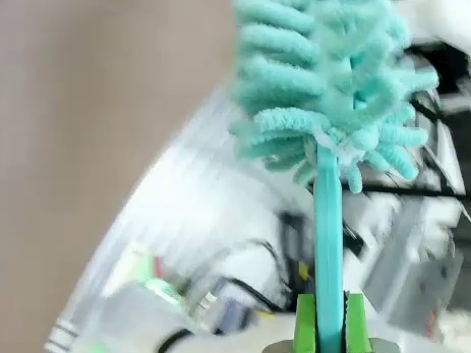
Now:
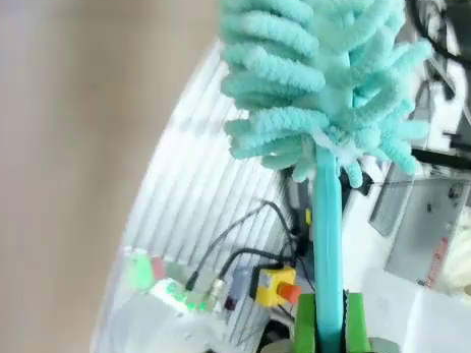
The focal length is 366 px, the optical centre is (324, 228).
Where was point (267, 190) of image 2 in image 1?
[264, 233]
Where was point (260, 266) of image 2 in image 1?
[253, 305]
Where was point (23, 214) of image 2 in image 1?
[65, 142]
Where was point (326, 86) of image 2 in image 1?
moved
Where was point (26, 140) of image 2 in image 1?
[86, 90]
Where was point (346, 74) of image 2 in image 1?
moved
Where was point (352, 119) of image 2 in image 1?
moved
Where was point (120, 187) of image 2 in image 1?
[143, 157]
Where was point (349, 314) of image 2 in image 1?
on the gripper
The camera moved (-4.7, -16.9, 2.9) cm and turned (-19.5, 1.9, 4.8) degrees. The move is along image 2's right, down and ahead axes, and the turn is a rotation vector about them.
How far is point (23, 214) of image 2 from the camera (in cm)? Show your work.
Match in image 1: (65, 142)
Lens distortion: too large to triangulate
Estimated depth ≈ 25.7 cm
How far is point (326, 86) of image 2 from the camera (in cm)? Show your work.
Match in image 1: it moved, so can't triangulate
Estimated depth ≈ 11.4 cm
